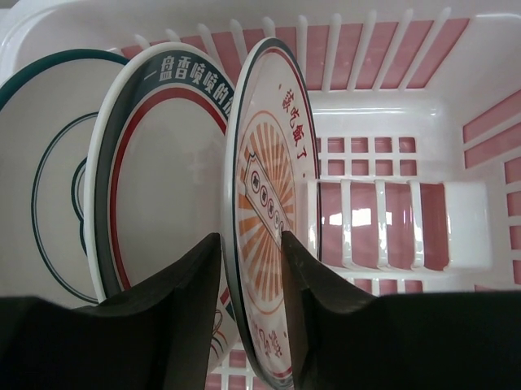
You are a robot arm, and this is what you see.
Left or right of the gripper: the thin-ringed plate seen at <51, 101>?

left

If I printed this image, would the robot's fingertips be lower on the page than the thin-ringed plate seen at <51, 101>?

yes

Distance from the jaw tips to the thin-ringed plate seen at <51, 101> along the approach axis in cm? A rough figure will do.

around 5 cm

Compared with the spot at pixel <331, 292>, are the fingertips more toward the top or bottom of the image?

top

